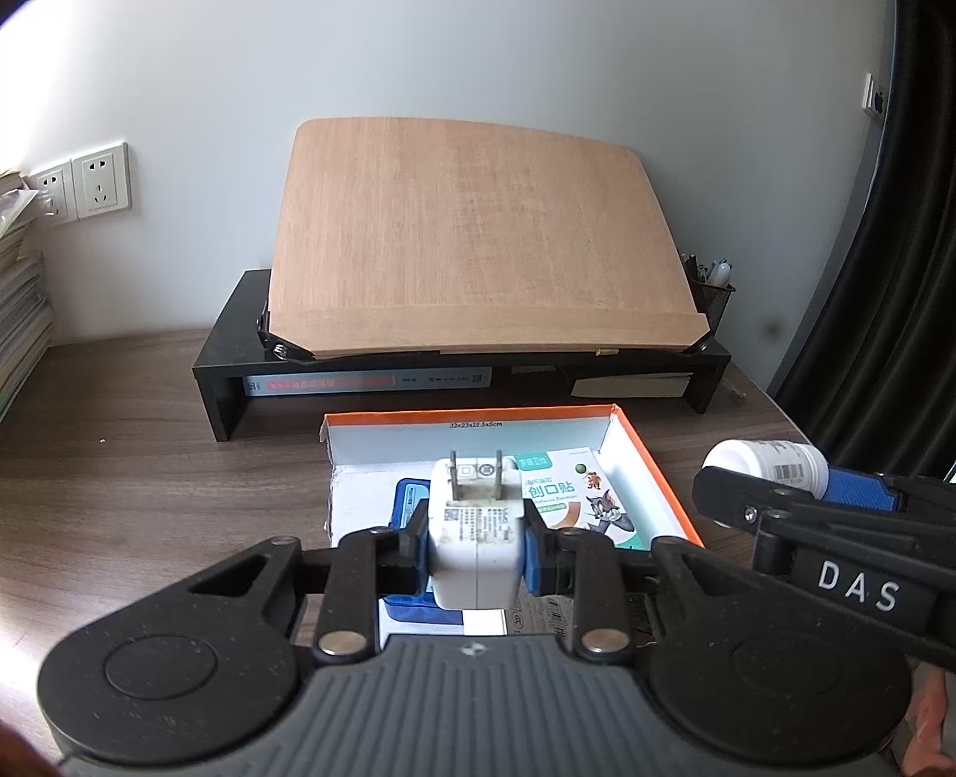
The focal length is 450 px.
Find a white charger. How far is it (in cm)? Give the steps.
Location: (476, 505)
Edge pixels: (428, 530), (523, 530)
Span in pixels = 523 − 428 = 95 px
Actual span ≈ 2.5 cm
Distance from the camera = focal length × actual span / span in pixels = 450 × 2.5 / 95 = 11.8 cm
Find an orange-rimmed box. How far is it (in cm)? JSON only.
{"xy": [373, 449], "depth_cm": 31.8}
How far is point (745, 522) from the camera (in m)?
0.118
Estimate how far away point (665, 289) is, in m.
0.387
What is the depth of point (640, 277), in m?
0.383
